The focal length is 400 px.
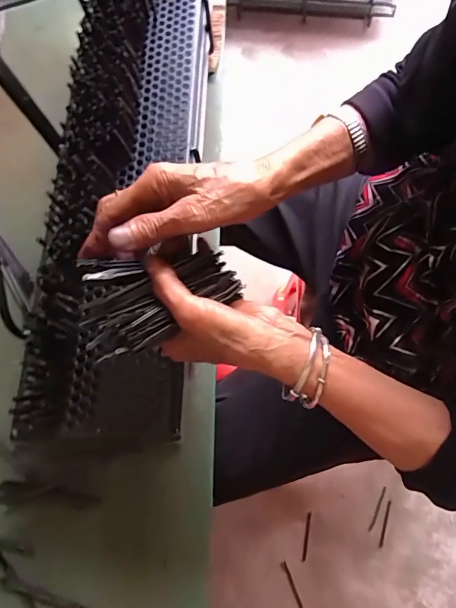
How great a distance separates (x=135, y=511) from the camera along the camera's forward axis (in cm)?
43.2

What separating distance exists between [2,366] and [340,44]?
1444 millimetres

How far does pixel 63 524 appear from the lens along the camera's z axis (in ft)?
1.426

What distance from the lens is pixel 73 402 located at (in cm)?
38.6

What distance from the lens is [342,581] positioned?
91.3cm

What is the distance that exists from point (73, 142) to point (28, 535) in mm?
403

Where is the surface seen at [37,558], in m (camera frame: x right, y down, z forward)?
(-0.190, 0.257, 0.431)

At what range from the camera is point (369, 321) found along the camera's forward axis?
422 mm

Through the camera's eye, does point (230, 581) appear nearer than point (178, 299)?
No

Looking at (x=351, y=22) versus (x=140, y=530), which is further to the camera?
(x=351, y=22)

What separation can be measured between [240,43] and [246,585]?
159.4cm

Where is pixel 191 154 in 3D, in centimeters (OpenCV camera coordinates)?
(-3.8, -16.7, 44.8)

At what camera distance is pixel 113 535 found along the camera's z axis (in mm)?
429

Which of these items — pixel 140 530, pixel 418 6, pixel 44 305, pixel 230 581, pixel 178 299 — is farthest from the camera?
pixel 418 6

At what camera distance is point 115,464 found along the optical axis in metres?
0.441

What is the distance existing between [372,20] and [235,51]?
467 mm

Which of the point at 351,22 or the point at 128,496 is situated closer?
the point at 128,496

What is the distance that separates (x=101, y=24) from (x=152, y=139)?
134 millimetres

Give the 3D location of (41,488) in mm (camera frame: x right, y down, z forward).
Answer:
(-191, 193, 443)

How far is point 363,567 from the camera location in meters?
0.912

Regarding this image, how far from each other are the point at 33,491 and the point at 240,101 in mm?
1436

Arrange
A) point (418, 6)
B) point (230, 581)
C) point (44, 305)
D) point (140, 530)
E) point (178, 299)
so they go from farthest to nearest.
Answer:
point (418, 6) > point (230, 581) > point (140, 530) > point (44, 305) > point (178, 299)

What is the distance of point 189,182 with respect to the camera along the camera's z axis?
0.299 meters
